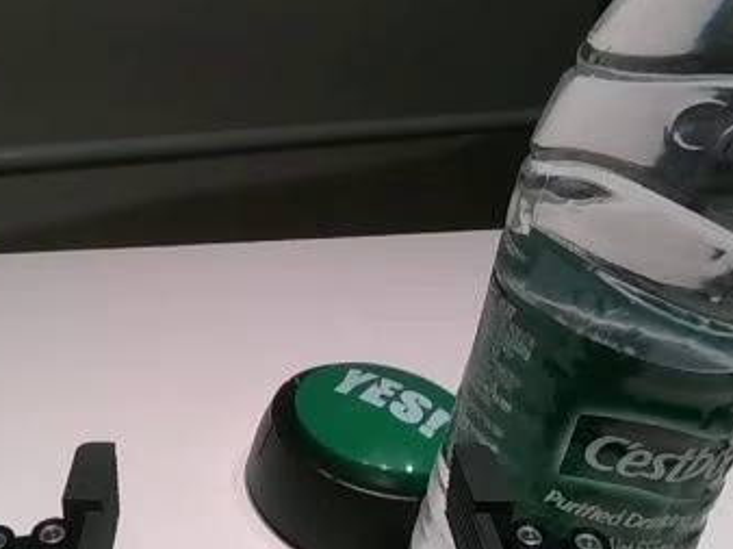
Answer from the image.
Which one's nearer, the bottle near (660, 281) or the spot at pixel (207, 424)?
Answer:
the bottle near (660, 281)
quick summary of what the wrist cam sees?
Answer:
A clear plastic water bottle with a green label stands close to the camera on a white surface, with a green and black YES! button beside it and dark gripper fingers at the bottom edge.
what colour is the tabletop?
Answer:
white, slightly pinkish
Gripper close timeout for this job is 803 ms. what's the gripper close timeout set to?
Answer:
The gripper close timeout is set to 803 ms.
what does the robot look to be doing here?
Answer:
It seems to be reaching toward the button and bottle with its gripper open, though which one it's after isn't clear.
